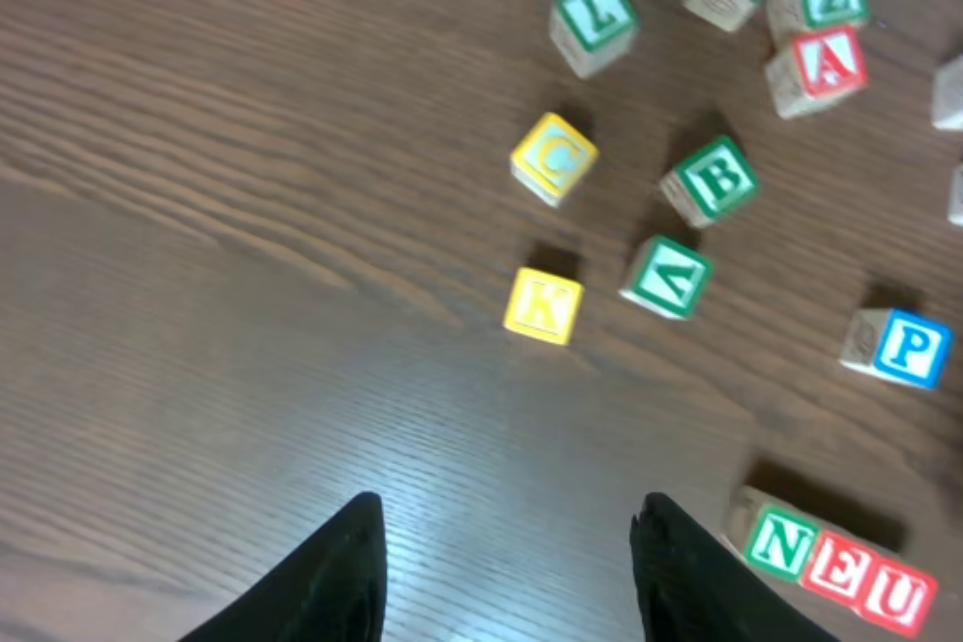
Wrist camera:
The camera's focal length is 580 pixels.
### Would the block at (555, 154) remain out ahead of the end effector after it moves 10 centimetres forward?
yes

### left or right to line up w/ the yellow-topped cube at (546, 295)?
right

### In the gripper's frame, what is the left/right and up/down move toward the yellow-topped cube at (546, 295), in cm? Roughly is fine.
right: 2 centimetres, down: 4 centimetres

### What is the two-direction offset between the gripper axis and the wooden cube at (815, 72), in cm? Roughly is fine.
right: 15 centimetres, up: 6 centimetres

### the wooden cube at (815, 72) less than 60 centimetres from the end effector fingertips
yes

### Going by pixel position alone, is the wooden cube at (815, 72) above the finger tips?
yes

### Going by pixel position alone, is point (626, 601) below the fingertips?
yes

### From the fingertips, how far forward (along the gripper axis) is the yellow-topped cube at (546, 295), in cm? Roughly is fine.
18 centimetres

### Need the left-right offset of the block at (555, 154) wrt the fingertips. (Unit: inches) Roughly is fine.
right: 1 inch

